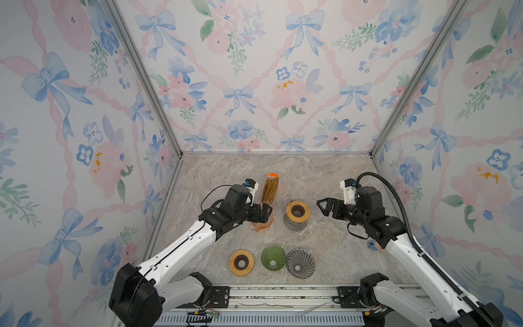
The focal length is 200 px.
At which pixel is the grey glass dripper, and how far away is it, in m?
(300, 263), 0.816 m
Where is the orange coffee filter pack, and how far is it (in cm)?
(270, 193), 98.2 cm
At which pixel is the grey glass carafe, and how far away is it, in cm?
(298, 211), 89.6 cm
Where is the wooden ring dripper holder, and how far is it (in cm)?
(303, 218), 84.7 cm
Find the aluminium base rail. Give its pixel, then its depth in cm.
(251, 306), 74.4 cm
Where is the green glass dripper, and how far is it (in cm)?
(273, 258), 83.3 cm
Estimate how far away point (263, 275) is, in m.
0.808
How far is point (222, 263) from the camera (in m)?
0.837
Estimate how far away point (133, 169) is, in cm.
84.2
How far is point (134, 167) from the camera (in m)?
0.853
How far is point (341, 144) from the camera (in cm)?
124.4
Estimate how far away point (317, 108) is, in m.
1.068
